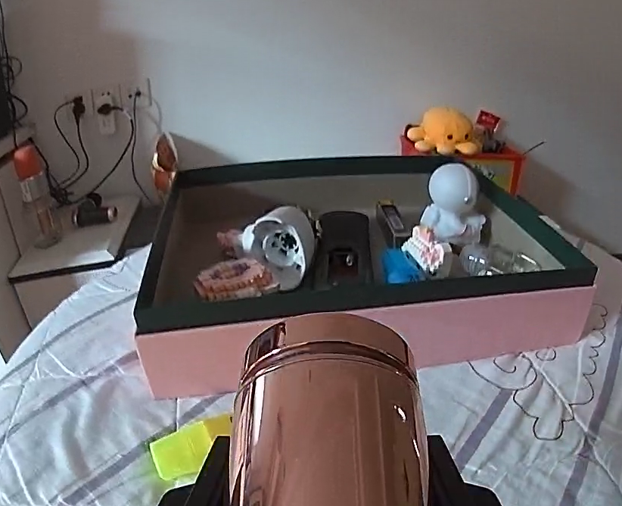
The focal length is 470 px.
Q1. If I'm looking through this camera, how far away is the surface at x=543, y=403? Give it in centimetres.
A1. The estimated depth of the surface at x=543, y=403 from the camera is 23.5 centimetres.

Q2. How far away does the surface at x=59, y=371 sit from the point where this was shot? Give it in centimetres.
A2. The camera sees the surface at x=59, y=371 at a depth of 26.4 centimetres.

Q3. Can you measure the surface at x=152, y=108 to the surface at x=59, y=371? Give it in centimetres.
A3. Taking depth into account, the surface at x=152, y=108 and the surface at x=59, y=371 are 114.4 centimetres apart.

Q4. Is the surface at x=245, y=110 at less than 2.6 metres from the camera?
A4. Yes

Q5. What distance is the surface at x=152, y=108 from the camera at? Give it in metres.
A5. From the lens, the surface at x=152, y=108 is about 1.253 metres away.

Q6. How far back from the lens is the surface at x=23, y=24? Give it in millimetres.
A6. In this image, the depth of the surface at x=23, y=24 is roughly 1045 millimetres.

